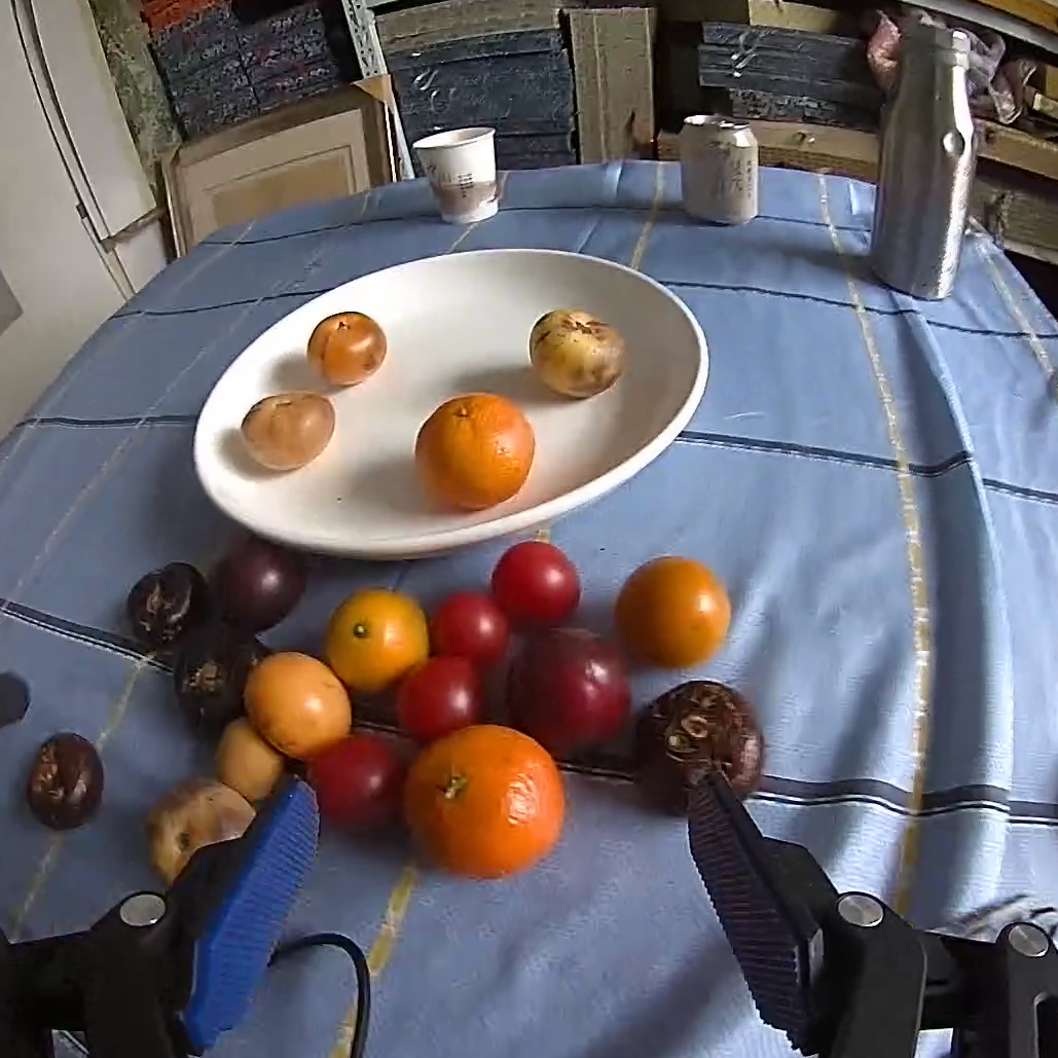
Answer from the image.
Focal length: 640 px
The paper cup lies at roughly 434 mm from the camera.
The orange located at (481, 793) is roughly 44 mm across.
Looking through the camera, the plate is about 358 mm away.
